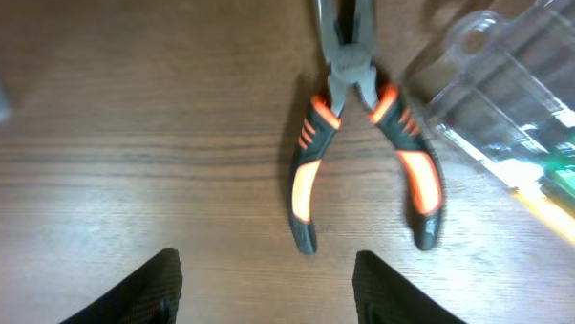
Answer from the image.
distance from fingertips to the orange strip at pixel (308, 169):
7cm.
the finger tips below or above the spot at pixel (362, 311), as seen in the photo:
Above.
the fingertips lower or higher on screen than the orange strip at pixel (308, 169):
Lower.
